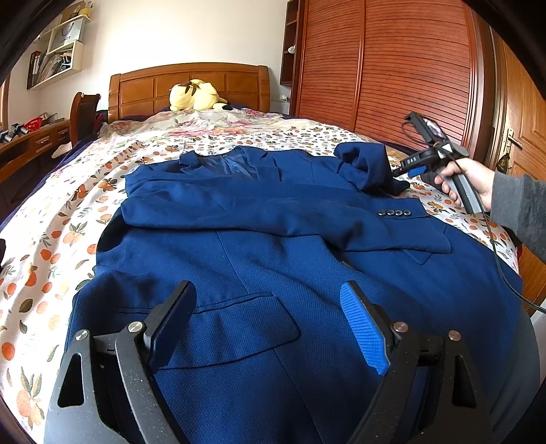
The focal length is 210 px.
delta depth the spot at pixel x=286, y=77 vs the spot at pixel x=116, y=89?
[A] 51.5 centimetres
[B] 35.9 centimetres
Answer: A
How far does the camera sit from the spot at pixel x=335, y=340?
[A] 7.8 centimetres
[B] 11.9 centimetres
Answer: B
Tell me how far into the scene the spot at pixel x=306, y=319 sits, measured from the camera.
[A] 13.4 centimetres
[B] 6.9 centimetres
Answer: A
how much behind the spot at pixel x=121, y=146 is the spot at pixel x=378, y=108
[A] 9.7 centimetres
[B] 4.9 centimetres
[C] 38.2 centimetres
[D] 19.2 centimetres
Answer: D
